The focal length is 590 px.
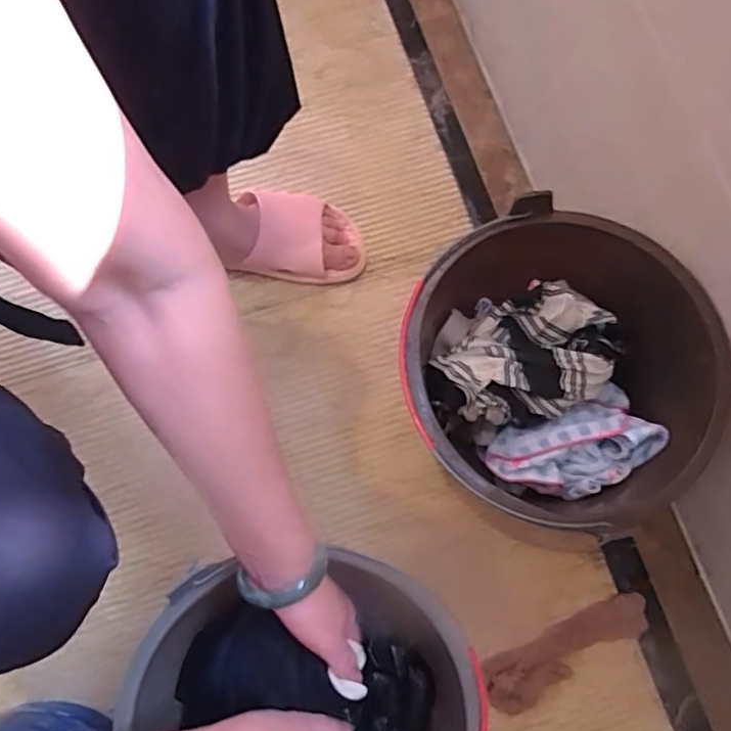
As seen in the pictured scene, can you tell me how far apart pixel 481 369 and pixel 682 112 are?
10.89 inches

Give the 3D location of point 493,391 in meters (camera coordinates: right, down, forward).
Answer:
(0.108, 0.026, 0.495)

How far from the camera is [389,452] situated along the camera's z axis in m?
0.624

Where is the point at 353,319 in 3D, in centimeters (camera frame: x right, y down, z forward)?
(-1.3, -4.5, 66.9)

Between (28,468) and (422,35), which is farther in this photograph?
(422,35)

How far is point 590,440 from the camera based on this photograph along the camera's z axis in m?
0.497

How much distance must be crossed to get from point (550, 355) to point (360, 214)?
12.26 inches

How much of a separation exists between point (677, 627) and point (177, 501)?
1.753 feet

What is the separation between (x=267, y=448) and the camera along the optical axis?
0.351 meters

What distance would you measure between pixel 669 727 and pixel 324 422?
0.462 metres

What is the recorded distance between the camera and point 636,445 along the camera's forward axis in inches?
19.37

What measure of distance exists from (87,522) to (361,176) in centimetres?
52.0

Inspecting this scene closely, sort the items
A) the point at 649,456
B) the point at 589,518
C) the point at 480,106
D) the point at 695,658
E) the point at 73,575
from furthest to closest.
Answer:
1. the point at 480,106
2. the point at 695,658
3. the point at 649,456
4. the point at 589,518
5. the point at 73,575

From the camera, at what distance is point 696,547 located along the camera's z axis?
58.3 centimetres

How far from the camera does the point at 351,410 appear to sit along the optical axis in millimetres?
639

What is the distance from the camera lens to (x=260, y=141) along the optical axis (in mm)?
505

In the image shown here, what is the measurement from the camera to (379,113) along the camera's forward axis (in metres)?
0.742

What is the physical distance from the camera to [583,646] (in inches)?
21.86

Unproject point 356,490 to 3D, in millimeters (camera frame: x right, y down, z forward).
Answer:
(-9, 137, 612)

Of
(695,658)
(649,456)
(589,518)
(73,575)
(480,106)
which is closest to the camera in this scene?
(73,575)

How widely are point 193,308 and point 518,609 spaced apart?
444 millimetres

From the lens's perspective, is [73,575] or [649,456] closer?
[73,575]
